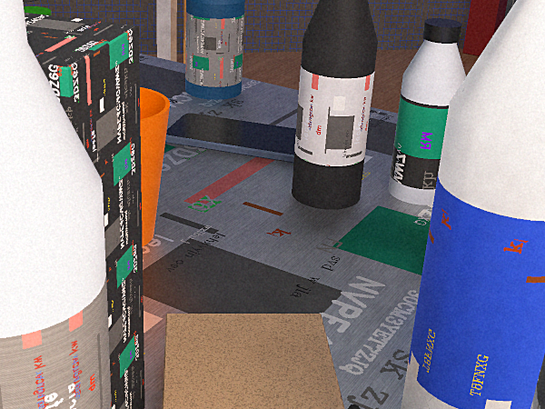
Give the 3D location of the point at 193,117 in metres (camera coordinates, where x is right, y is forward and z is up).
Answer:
(-0.082, 0.859, 0.090)

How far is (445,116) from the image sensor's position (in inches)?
27.06

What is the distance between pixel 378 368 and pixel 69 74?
28.8 cm

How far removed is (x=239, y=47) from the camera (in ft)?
3.043

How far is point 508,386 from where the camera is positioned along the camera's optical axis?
40.9cm

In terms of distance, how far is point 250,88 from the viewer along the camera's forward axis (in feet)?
3.211

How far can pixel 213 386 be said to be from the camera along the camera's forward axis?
440 millimetres

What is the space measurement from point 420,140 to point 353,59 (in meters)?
0.098

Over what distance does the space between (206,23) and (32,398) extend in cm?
66.9

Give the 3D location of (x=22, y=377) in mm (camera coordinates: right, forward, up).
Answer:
(-85, 278, -58)

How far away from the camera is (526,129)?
35.4 cm

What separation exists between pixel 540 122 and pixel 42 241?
0.694 feet

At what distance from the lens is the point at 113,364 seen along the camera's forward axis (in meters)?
0.406

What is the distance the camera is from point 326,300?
0.577 metres

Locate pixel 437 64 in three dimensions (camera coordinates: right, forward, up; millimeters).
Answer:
(133, 675, 112)

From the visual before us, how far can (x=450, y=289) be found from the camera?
15.79 inches
